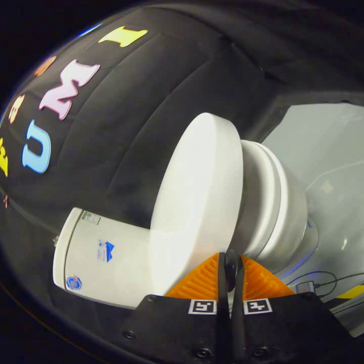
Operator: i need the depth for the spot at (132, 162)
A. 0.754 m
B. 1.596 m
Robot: A
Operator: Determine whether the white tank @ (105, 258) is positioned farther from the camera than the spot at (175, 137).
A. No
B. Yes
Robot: A
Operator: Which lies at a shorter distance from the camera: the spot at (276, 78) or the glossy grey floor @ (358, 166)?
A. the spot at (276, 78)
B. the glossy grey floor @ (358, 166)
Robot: B
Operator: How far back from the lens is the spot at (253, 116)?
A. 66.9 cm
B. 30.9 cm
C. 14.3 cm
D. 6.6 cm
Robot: A
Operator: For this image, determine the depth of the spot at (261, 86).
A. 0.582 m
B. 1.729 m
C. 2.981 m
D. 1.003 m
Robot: A
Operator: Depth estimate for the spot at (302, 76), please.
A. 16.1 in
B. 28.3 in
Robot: A
